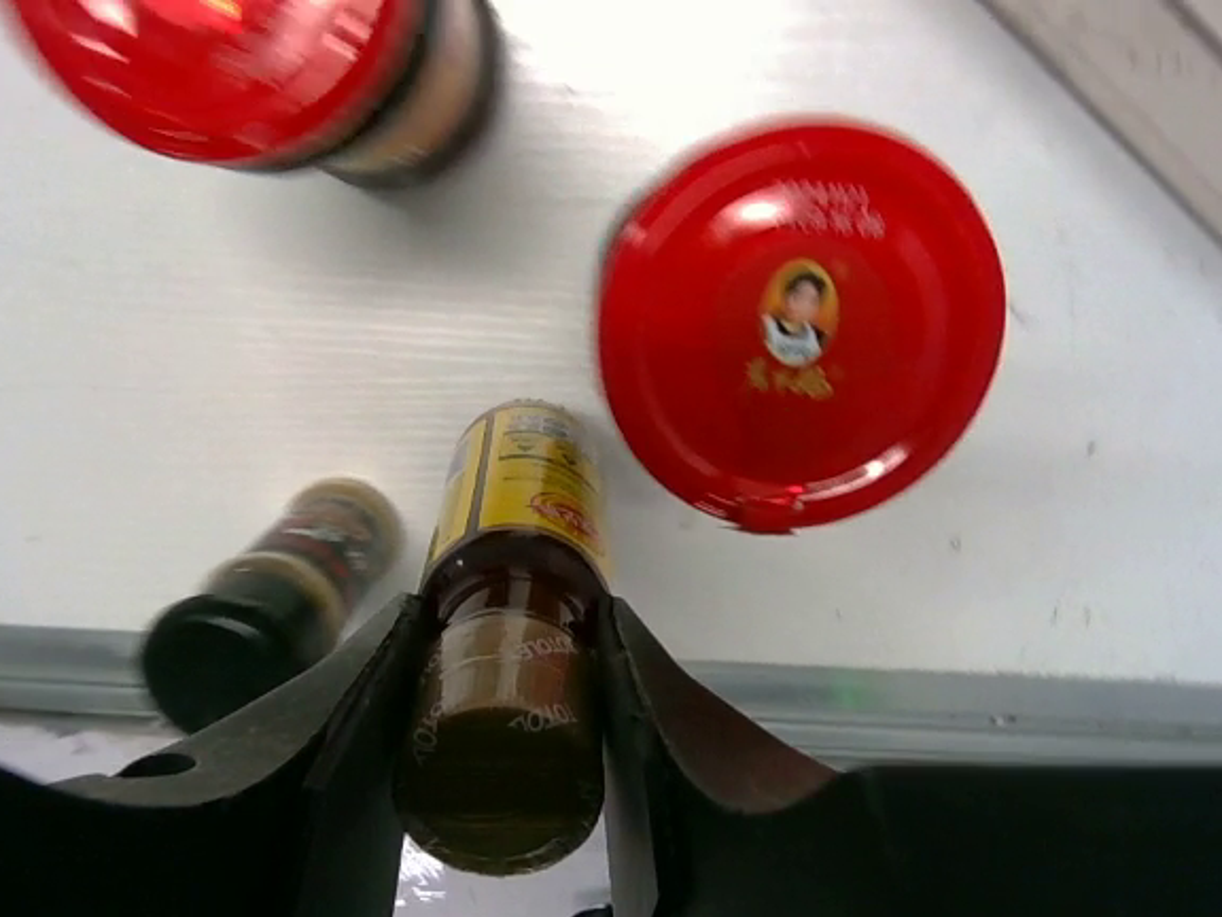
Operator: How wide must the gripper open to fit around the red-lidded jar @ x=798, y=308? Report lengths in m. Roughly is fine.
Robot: The red-lidded jar @ x=798, y=308: about 0.06 metres.
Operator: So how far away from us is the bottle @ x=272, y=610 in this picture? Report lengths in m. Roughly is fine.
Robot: Around 0.20 metres.
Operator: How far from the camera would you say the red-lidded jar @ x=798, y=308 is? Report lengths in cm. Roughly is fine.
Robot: Roughly 13 centimetres.
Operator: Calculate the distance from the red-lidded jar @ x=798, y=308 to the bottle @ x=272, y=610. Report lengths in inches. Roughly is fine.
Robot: Looks like 5 inches.
